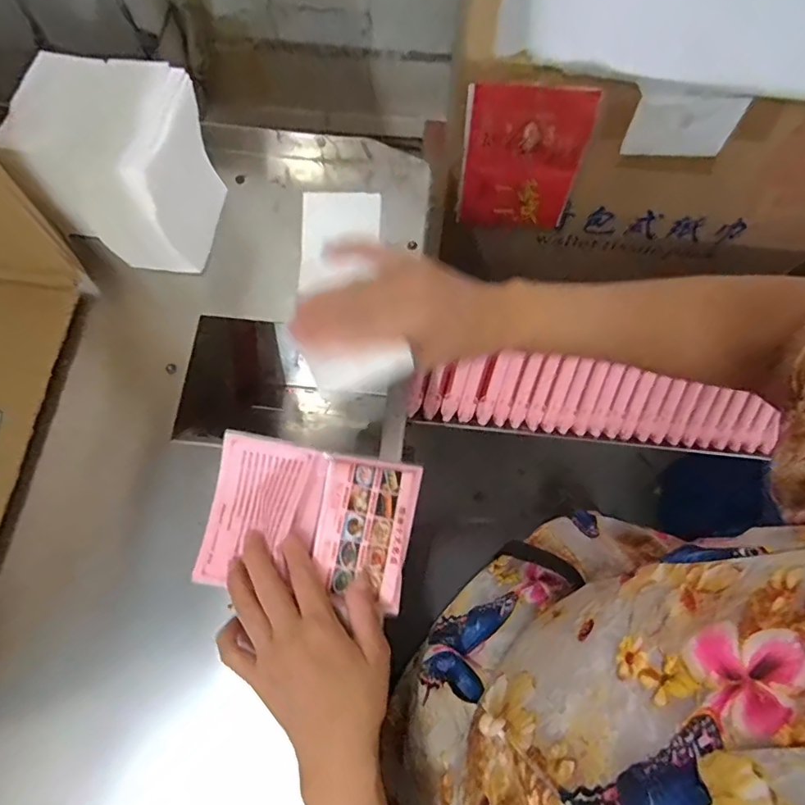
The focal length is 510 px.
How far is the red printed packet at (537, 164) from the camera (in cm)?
56.0
